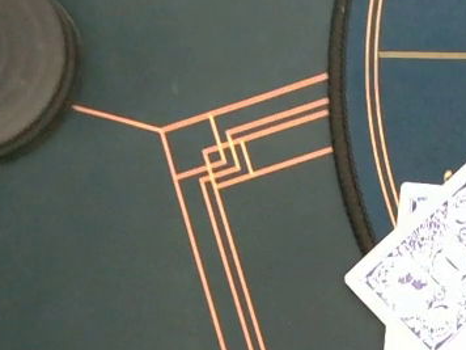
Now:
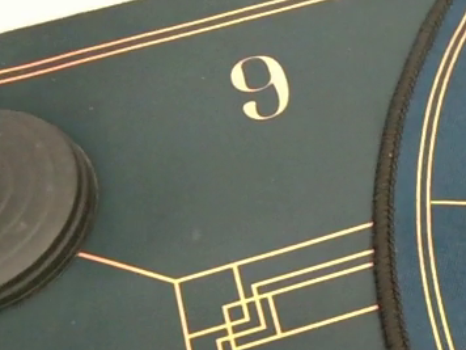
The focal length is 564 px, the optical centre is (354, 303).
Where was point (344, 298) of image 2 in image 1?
[305, 142]
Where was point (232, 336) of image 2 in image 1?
[212, 176]
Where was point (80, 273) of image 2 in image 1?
[77, 124]
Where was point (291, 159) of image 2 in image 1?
[254, 14]
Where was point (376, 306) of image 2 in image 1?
[330, 147]
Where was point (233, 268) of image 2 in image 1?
[209, 117]
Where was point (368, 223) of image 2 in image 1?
[324, 74]
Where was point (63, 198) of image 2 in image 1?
[54, 56]
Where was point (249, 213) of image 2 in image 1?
[219, 66]
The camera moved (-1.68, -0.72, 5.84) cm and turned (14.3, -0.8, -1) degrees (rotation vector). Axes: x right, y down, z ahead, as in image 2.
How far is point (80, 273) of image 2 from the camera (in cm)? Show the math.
In image 1: (77, 124)
Lens distortion: small
With the camera's turn undone = (77, 124) rotated by (-14.3, 0.8, 1) degrees = (101, 267)
Parallax in x = 101 - 80 = 21 px
Pixels from centre = 101 - 354 = -253 px
Depth = (focal length * move right - pixels from centre * move ahead) / parallax = (564 * (-1.68) - (-253) * 5.84) / 21 = (-947.52 - (-1477.52)) / 21 = 530 / 21 = 25.2 cm
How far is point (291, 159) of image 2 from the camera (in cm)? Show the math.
In image 1: (254, 14)
Lens distortion: small
With the camera's turn undone = (254, 14) rotated by (-14.3, 0.8, 1) degrees = (274, 174)
Parallax in x = 274 - 291 = -17 px
Pixels from centre = 274 - 354 = -80 px
Depth = (focal length * move right - pixels from centre * move ahead) / parallax = (564 * (-1.68) - (-80) * 5.84) / (-17) = (-947.52 - (-467.2)) / (-17) = -480.32 / (-17) = 28.3 cm
